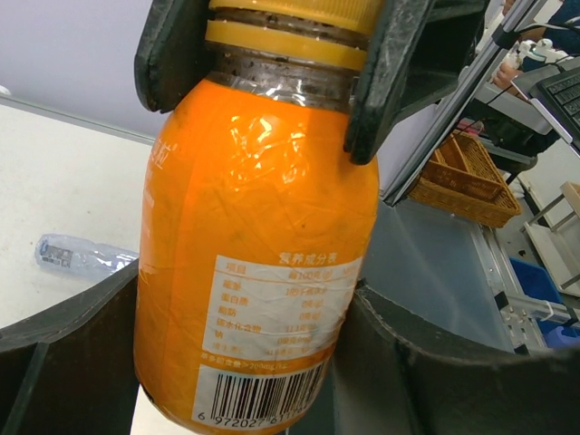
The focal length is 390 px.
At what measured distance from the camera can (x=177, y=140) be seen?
0.08 meters

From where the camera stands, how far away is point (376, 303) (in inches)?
4.03

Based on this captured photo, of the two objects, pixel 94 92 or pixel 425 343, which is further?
pixel 94 92

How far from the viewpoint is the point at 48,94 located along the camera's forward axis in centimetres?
82.6

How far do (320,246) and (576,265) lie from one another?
277.8 centimetres

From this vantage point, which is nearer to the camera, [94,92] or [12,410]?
[12,410]

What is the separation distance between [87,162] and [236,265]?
763 mm

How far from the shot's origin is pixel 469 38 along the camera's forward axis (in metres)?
0.13

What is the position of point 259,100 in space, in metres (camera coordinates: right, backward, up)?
(-0.006, -0.081, 0.024)

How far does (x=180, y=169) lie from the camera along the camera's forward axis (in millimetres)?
82

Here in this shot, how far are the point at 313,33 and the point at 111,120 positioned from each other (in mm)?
911

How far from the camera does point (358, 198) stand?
0.09m

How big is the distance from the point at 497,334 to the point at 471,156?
2.052ft

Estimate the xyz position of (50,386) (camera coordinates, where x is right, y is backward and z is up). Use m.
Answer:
(-0.043, -0.066, -0.031)

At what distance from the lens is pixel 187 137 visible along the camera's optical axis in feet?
0.27

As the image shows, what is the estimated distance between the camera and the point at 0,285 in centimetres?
52.1

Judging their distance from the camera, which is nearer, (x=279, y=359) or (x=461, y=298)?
(x=279, y=359)

